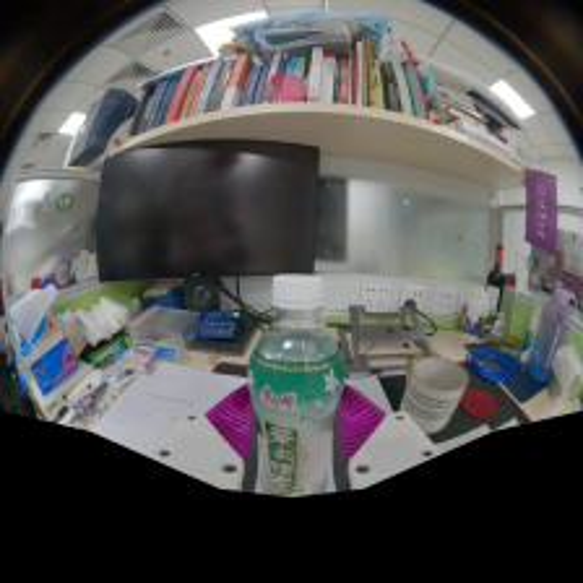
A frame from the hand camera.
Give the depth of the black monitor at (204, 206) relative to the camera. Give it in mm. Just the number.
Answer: 449
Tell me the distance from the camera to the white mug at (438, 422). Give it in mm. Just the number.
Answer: 210
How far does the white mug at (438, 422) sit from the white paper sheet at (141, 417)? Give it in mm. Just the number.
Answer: 408
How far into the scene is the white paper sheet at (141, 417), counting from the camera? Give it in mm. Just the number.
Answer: 231
